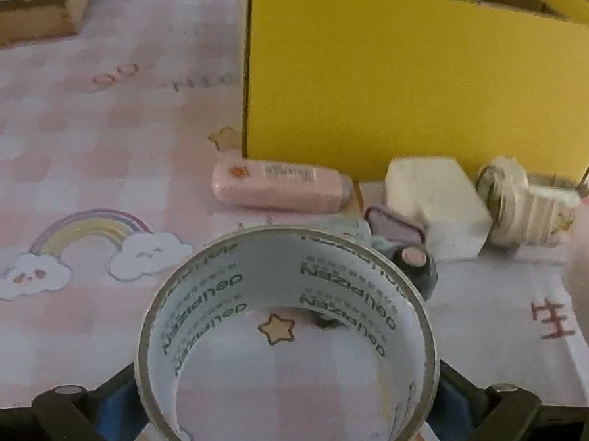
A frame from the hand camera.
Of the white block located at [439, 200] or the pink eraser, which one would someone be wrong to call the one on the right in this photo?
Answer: The pink eraser
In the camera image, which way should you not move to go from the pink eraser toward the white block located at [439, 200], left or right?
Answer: Left
